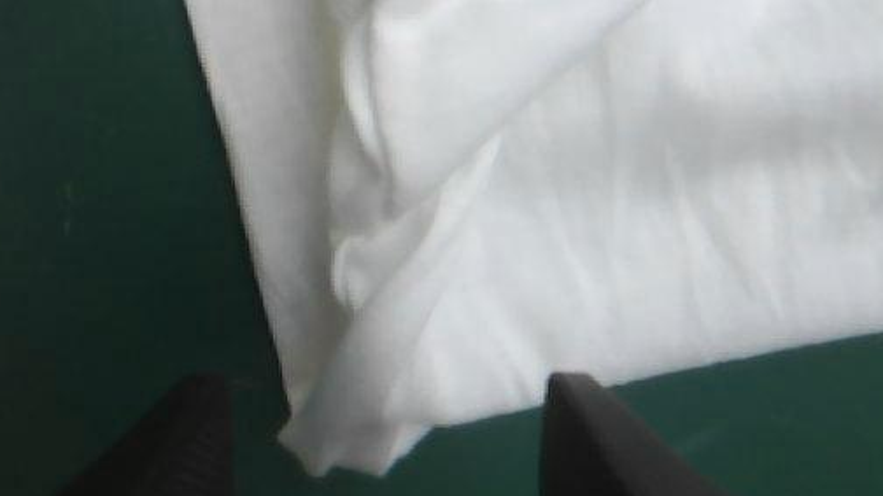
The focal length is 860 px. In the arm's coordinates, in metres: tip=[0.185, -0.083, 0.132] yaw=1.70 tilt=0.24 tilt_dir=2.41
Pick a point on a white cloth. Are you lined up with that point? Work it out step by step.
White cloth: pixel (612, 123)
Going straight down, the gripper lands at: (348, 326)
Gap right in the picture ≈ 0.055 m
Gap up in the picture ≈ 0.035 m
Picture right, in the arm's axes = (cos(yaw), sin(yaw)) = (cos(1.70), sin(1.70)) = (-0.129, 0.992)
Picture up, in the arm's axes = (-sin(yaw), cos(yaw)) = (-0.992, -0.129)
Move = gap right × picture right + gap up × picture up = 0.055 × (-0.129, 0.992) + 0.035 × (-0.992, -0.129) = (-0.042, 0.050) m
Target = tip + move = (0.185, -0.083) + (-0.042, 0.050) = (0.143, -0.033) m
Distance to move = √((-0.042)² + 0.050²) = 0.065 m
Lined up (within 0.02 m)? 0.065 ≥ 0.02, so no
